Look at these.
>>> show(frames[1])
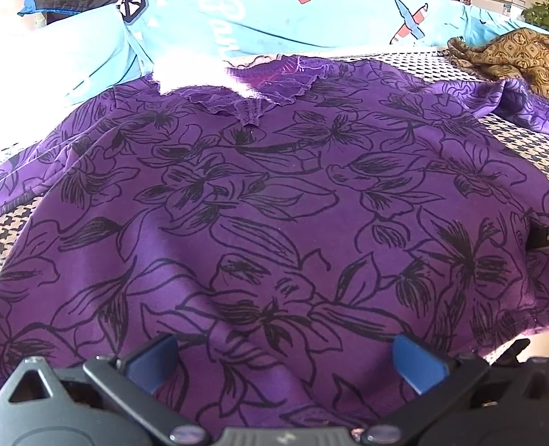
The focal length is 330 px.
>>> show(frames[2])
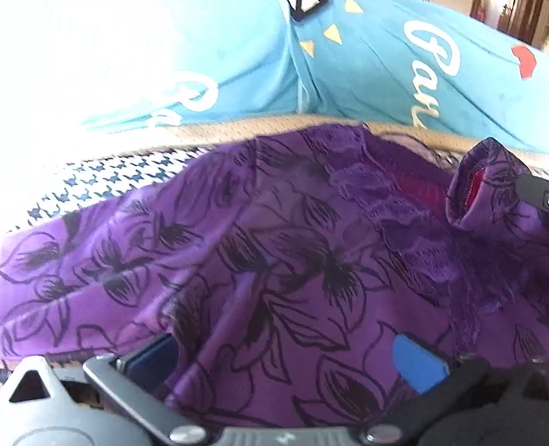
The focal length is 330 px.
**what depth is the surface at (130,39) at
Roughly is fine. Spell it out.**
twelve inches

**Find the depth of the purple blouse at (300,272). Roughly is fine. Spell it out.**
eight inches

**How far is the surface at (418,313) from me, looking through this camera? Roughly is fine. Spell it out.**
eight inches

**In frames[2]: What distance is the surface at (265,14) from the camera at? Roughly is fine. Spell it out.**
twelve inches

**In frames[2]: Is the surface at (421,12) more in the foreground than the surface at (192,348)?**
nope

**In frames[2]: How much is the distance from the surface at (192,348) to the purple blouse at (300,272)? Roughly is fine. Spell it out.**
three inches

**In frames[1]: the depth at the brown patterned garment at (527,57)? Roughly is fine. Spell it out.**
nineteen inches

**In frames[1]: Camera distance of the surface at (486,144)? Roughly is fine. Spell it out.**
eleven inches

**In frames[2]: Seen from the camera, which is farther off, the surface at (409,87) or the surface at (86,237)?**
the surface at (409,87)

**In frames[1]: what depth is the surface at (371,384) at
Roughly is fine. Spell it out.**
five inches

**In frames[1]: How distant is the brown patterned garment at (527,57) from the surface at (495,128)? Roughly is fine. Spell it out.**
fourteen inches

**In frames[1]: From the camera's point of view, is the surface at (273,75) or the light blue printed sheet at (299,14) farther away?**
the light blue printed sheet at (299,14)

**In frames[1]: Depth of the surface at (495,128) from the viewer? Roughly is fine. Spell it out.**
fourteen inches

